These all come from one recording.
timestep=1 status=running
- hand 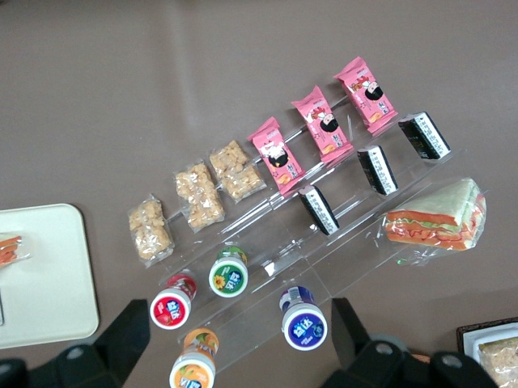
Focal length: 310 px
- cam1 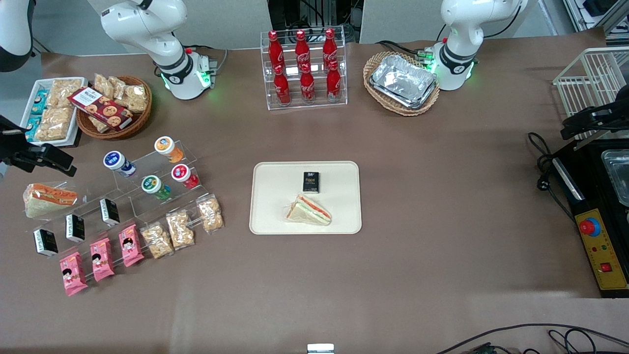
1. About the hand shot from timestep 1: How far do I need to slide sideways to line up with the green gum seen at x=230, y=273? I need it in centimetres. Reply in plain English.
The sideways correction needed to align the end effector with the green gum seen at x=230, y=273 is 3.7 centimeters to the left.
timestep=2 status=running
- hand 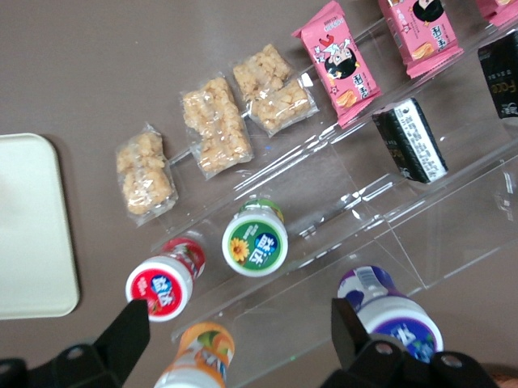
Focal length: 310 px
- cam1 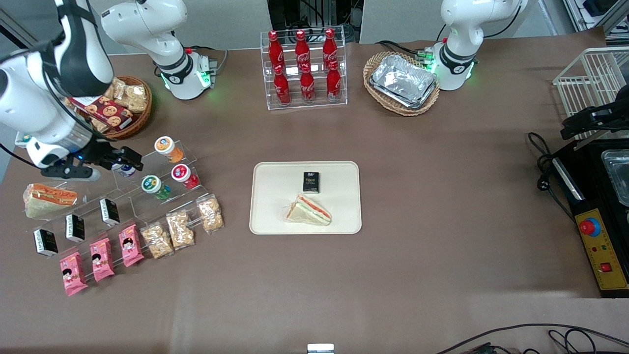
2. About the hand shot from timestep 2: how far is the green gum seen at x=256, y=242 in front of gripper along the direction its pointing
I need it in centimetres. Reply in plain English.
The axial distance from the jaws to the green gum seen at x=256, y=242 is 10.3 centimeters.
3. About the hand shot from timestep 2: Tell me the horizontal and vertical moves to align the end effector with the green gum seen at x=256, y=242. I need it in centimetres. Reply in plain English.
The planar move that aligns the end effector with the green gum seen at x=256, y=242 is 0.4 centimeters to the right and 0.0 centimeters up.
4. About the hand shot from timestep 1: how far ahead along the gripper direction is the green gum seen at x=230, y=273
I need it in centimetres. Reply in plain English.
Projected onto the approach axis, the distance from the fingertips to the green gum seen at x=230, y=273 comes to 27.6 centimeters.
